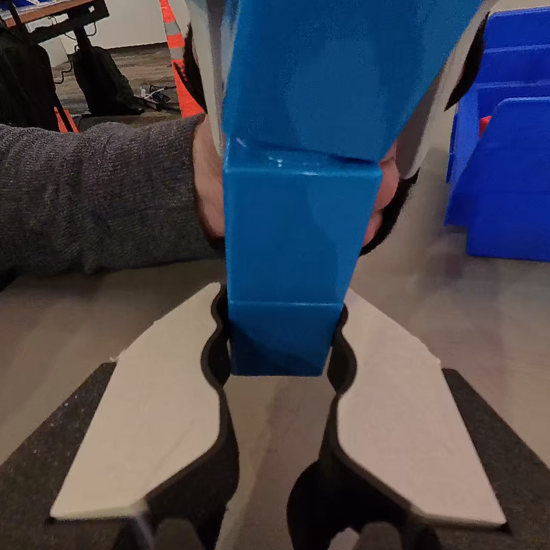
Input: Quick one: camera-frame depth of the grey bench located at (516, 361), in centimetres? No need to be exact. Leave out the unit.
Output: 20
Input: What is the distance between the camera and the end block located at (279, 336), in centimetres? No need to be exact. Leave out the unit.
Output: 11
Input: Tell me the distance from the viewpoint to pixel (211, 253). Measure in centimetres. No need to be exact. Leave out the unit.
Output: 30
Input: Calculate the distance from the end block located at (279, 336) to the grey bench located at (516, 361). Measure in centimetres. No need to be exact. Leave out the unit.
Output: 16
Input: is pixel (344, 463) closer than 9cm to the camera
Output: Yes.
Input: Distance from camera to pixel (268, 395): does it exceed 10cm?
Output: Yes.
